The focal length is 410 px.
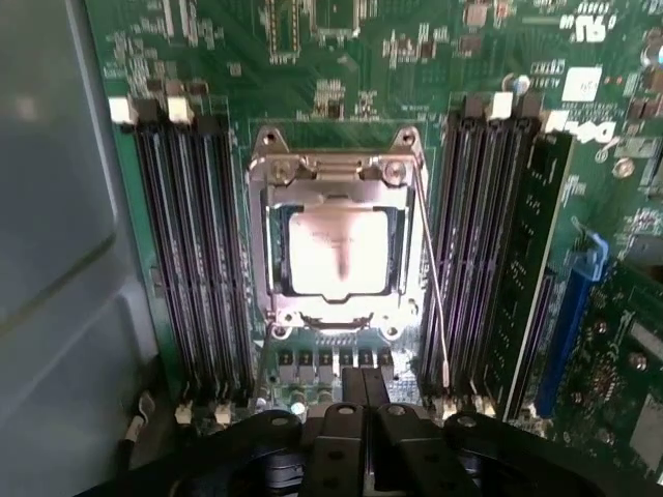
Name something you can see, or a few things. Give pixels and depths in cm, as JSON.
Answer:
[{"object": "cpu", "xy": [339, 250], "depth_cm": 17.9}, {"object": "memory stick", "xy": [539, 260], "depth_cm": 15.7}, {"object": "green motherboard", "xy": [342, 62], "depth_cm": 15.4}]

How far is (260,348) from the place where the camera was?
0.211 meters

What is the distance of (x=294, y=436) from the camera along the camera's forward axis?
0.095 metres

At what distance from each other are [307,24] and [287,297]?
113 millimetres

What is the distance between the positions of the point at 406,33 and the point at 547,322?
0.505 feet

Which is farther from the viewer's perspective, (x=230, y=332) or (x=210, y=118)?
(x=230, y=332)

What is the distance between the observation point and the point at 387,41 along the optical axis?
0.151m

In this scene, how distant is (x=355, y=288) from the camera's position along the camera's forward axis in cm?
18.8

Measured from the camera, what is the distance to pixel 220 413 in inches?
8.11

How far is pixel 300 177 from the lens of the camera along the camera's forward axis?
0.167 meters

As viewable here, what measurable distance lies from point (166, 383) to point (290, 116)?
0.155 metres

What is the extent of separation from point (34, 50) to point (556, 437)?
0.280 meters

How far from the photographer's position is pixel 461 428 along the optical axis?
96mm

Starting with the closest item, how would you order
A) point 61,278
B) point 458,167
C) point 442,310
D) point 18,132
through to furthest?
point 18,132
point 61,278
point 458,167
point 442,310

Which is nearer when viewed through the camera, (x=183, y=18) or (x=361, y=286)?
(x=183, y=18)

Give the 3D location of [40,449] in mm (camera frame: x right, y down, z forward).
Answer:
(-88, 60, 123)

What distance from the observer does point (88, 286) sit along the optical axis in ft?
0.504

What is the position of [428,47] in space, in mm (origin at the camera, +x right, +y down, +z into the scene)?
(37, -78, 152)
